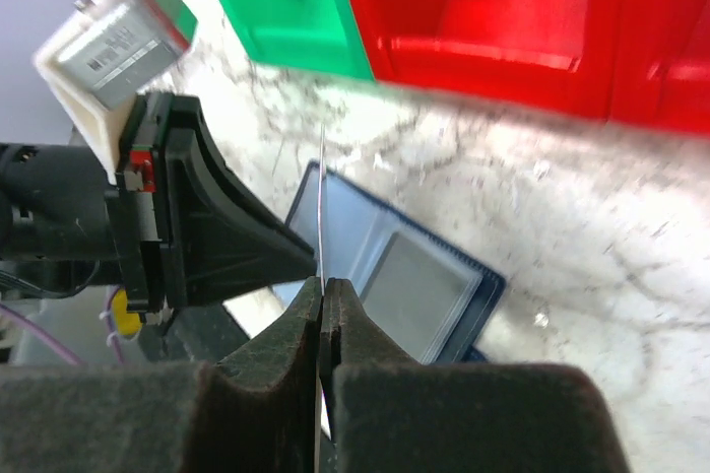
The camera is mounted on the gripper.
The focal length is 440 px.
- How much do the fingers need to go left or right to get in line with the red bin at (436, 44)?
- Right by 4.8 cm
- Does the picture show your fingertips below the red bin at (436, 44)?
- Yes
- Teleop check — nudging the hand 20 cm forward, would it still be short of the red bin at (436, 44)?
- No
